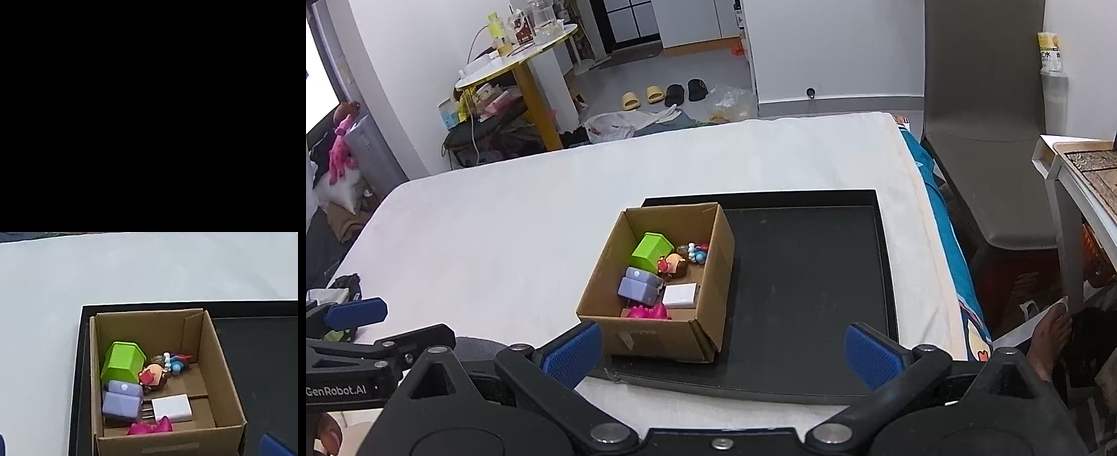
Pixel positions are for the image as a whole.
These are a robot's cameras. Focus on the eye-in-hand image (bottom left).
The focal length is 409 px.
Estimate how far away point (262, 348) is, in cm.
63.8
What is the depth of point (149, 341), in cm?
56.6
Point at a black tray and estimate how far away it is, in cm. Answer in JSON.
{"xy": [280, 378], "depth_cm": 58.9}
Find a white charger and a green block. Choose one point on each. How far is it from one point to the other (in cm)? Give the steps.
White charger: pixel (172, 410), depth ≈ 50.9 cm
Green block: pixel (123, 361), depth ≈ 53.2 cm
Gap across the image ≈ 8.7 cm
Depth gap = 53.2 − 50.9 = 2.3 cm
Distance = √(gap across the image² + depth gap²) = √(8.7² + 2.3²) = 9.0 cm
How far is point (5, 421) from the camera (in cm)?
52.5
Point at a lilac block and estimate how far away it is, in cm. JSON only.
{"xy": [122, 402], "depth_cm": 49.4}
